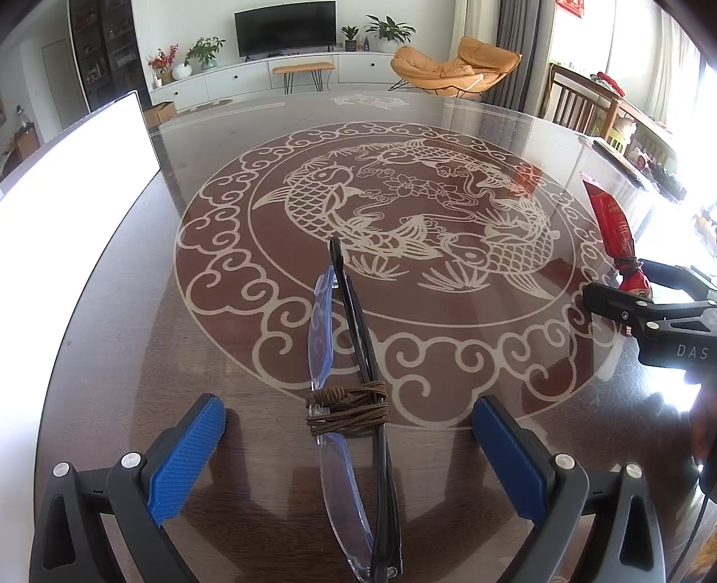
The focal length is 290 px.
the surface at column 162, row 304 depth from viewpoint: 14cm.
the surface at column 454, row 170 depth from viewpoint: 24cm.
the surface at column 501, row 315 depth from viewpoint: 14cm.
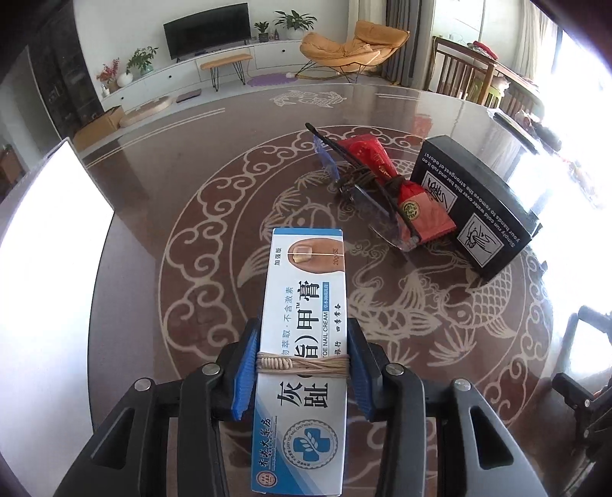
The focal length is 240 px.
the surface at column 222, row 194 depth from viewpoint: 19cm.
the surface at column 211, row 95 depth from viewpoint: 162cm.
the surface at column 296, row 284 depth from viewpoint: 12cm.
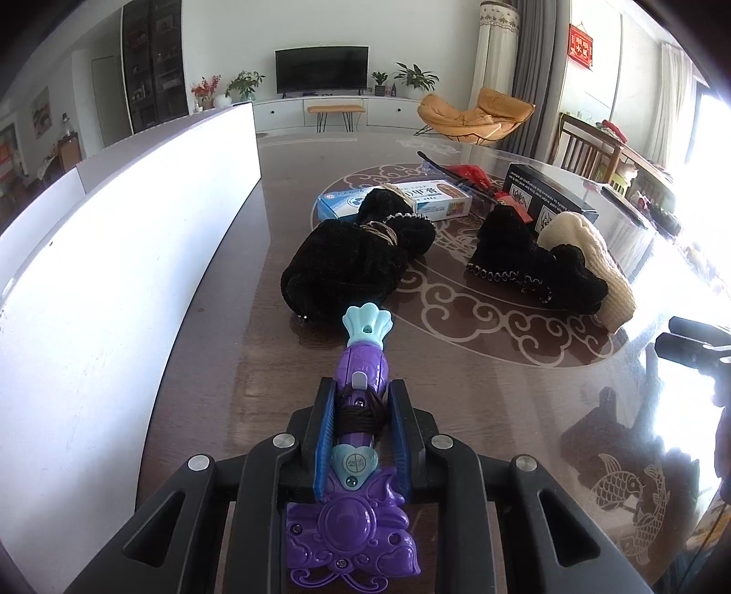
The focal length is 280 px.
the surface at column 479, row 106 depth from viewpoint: 171cm.
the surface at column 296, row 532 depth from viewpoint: 7cm.
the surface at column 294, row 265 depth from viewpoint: 14cm.
